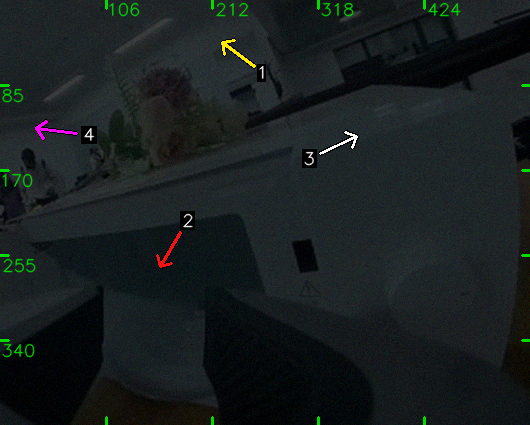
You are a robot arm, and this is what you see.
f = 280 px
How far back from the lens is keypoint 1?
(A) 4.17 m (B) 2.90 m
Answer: (A) 4.17 m
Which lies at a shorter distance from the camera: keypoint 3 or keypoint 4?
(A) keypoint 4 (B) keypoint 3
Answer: (B) keypoint 3
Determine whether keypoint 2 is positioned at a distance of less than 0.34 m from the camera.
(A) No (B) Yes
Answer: (A) No
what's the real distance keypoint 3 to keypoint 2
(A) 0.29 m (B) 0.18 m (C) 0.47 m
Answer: (C) 0.47 m
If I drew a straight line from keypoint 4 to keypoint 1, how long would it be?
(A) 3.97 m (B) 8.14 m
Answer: (A) 3.97 m
